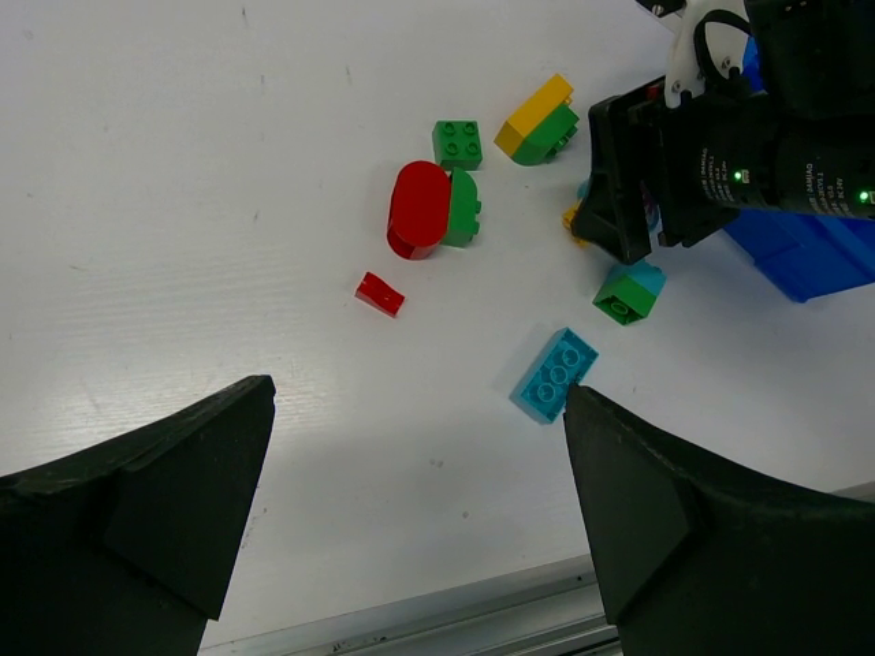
Prompt: If the camera image is displayed rotated a half-turn, which side, left or right, would the red lego at pixel x=420, y=197 be on relative to the yellow lego at pixel x=554, y=94?
Response: right

Prompt: If I want a cropped picture showing the red lego at pixel x=420, y=197 without the yellow lego at pixel x=554, y=94, should I cut from the right or left side?
Response: right

